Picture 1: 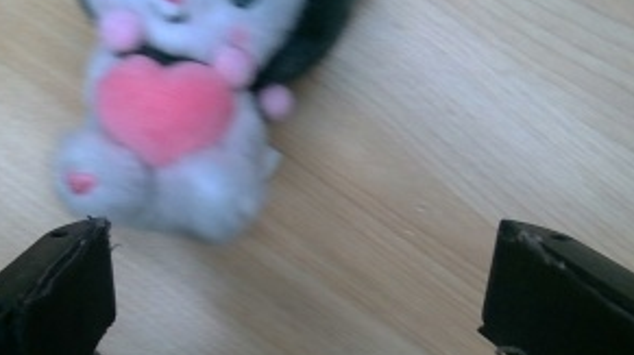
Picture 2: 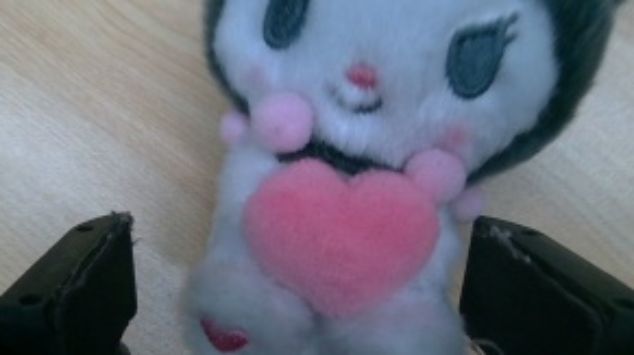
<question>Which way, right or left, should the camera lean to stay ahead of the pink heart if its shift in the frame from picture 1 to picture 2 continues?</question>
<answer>right</answer>
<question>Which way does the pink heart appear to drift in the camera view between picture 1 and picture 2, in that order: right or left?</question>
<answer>right</answer>
